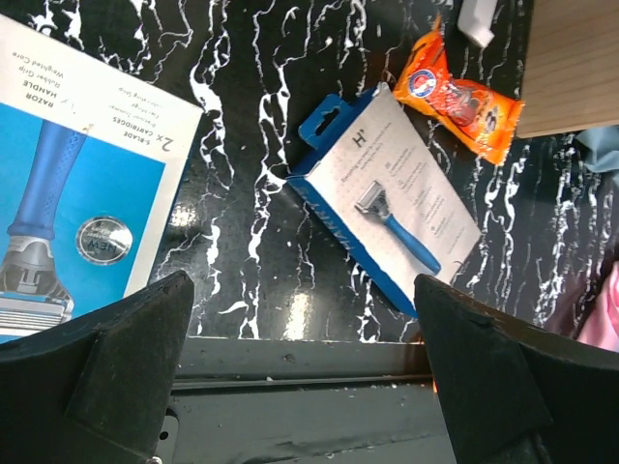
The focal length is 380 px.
So is the razor at 372,203 left of the fingers, or right of them?
right
Lateral shift needed to align the end effector with the blue-and-white box at 370,157?
right: 5.0 cm
How much more must the gripper move forward for its fingers to be level with the razor at 372,203?
14.1 cm
